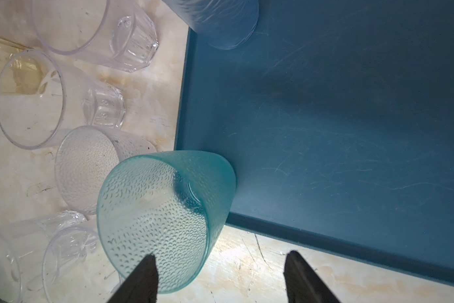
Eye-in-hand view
The arm brings its fingertips to the dark teal-blue tray at pixel column 392, row 105 by translating the gripper 15.3 cm to the right, 2.6 cm up and 13.0 cm forward.
